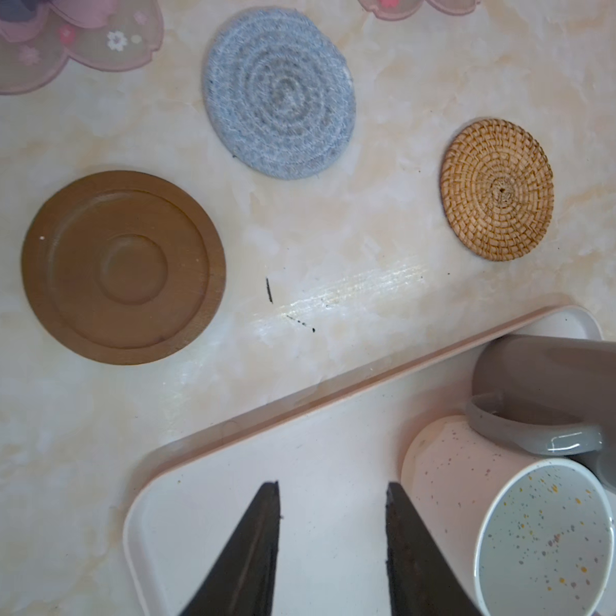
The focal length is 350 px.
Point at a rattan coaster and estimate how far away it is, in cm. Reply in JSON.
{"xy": [498, 187], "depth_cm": 28.1}
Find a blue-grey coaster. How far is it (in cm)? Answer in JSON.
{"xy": [278, 80], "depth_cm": 23.6}
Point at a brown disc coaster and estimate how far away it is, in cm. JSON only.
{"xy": [121, 255], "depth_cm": 20.9}
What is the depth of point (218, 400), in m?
0.228
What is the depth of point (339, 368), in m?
0.249
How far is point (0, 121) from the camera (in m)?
0.200
